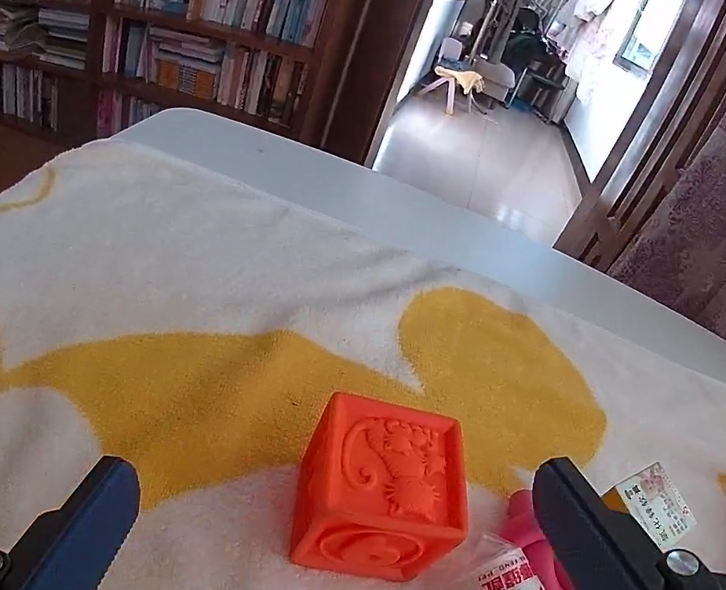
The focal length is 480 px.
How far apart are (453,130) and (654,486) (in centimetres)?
307.2

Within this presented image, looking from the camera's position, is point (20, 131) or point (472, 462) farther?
point (20, 131)

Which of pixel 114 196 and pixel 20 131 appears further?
pixel 20 131

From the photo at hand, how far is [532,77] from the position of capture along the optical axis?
12.602 ft

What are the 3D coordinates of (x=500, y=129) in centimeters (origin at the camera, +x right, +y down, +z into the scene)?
(104.0, -124.6, 339.3)

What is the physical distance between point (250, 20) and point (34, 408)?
4.284 feet

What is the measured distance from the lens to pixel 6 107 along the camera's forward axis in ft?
4.925

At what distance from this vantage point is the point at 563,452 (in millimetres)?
263

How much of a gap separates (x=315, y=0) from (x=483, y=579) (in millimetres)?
1311

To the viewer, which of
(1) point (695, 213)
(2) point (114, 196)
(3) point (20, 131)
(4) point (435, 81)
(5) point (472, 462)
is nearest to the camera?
(5) point (472, 462)

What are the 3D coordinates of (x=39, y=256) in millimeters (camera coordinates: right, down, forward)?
(-192, -25, 241)

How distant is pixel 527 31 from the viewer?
3612 millimetres

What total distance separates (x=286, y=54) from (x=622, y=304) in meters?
1.087

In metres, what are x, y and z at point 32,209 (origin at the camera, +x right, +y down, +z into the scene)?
(-0.222, -0.061, 0.268)

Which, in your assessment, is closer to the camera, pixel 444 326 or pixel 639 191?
pixel 444 326

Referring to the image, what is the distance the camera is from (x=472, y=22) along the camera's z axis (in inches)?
134.90

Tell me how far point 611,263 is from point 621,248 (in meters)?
0.051

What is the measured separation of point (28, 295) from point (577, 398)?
1.148 ft

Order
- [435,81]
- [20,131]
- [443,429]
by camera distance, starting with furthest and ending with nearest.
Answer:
[435,81], [20,131], [443,429]

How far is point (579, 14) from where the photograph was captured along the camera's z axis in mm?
2604

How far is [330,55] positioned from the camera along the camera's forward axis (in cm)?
120.0

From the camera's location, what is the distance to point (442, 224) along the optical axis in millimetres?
445

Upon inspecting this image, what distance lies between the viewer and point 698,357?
0.433 meters
